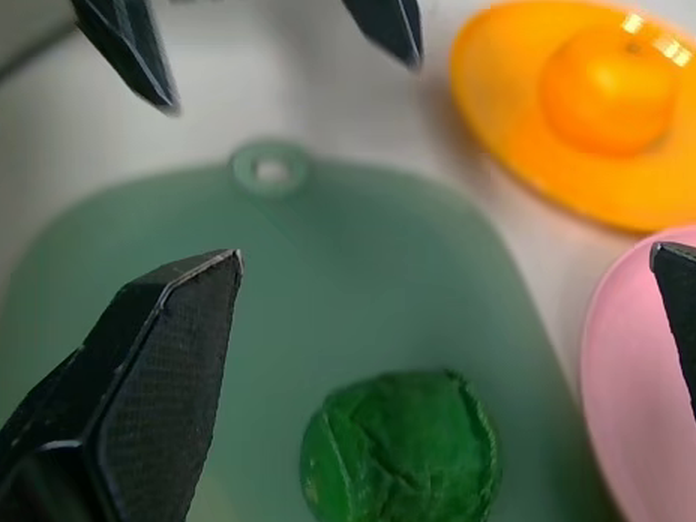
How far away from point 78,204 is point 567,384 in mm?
218

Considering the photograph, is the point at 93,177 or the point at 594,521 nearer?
the point at 594,521

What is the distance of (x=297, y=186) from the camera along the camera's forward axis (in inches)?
10.93

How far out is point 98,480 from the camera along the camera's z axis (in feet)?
0.196

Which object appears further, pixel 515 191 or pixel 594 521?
pixel 515 191

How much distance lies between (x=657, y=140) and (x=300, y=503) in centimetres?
27.7

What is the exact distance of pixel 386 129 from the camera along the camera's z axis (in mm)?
309

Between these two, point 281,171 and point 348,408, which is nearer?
point 348,408

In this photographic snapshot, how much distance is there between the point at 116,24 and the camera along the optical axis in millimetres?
155

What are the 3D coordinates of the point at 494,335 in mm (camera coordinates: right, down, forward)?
(62, 31, 248)

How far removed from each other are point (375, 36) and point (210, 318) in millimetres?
137

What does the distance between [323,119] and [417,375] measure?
6.44 inches

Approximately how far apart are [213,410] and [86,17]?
0.407ft

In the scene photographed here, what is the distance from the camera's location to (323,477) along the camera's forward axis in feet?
0.571

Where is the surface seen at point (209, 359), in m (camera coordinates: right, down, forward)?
(-0.020, 0.014, 0.087)

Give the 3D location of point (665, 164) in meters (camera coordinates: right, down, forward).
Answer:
(0.181, -0.055, 0.322)

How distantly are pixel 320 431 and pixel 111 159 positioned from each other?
168 mm

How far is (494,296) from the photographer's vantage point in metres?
0.259

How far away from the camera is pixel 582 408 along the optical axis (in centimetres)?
21.8

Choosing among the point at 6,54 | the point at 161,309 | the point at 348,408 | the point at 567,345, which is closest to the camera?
the point at 161,309

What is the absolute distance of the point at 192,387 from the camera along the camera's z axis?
81mm

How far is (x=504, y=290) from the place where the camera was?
0.262m

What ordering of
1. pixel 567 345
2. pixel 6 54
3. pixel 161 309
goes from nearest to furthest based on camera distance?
pixel 161 309 < pixel 567 345 < pixel 6 54
